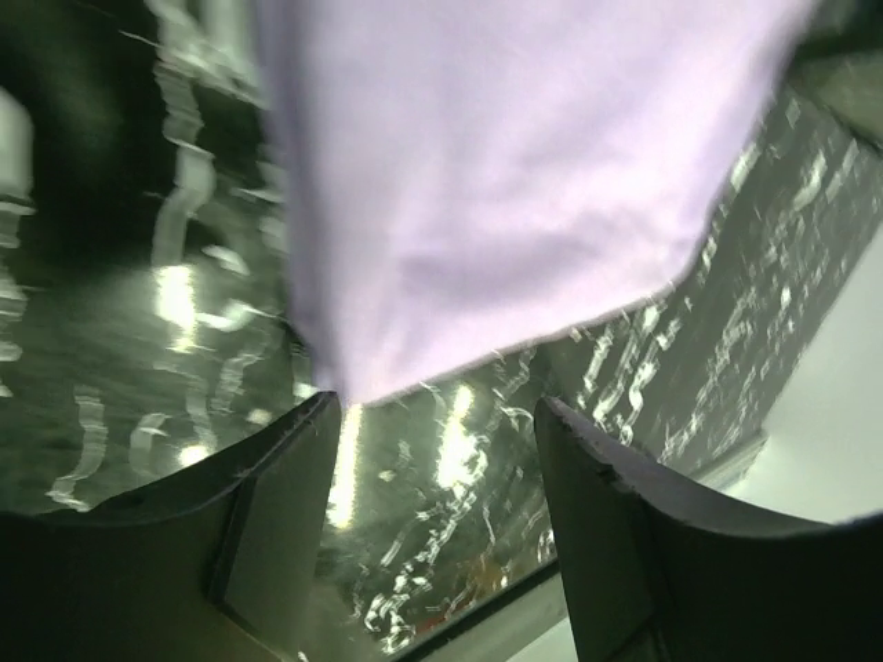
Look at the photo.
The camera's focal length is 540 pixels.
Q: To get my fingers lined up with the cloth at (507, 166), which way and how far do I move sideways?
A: Right by 0.024 meters
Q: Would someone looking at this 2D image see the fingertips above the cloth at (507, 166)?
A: No
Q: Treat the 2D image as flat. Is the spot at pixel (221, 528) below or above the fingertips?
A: Below
